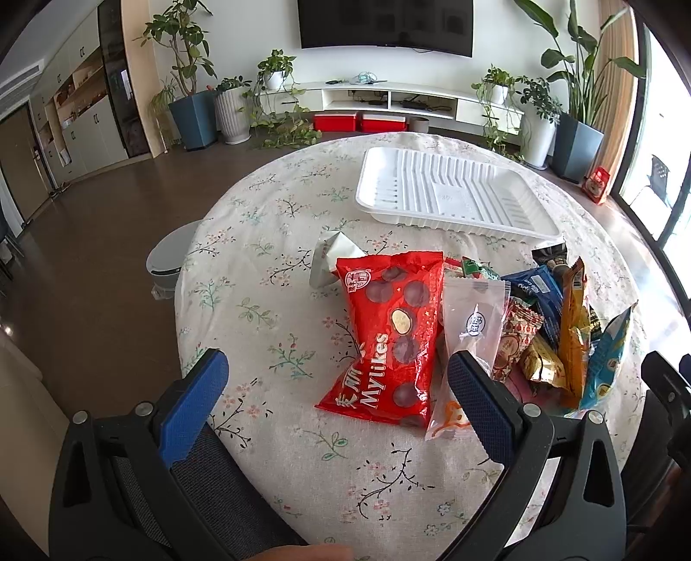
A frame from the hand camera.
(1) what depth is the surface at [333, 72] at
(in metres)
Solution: Approximately 1.78 m.
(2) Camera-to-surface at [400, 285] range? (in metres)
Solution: Approximately 0.18 m.
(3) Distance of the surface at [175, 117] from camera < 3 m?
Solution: Yep.
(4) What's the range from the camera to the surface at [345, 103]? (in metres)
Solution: Approximately 1.87 m.
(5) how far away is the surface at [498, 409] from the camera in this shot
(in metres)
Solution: Approximately 0.06 m.
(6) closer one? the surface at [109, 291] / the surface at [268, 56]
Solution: The surface at [109, 291].
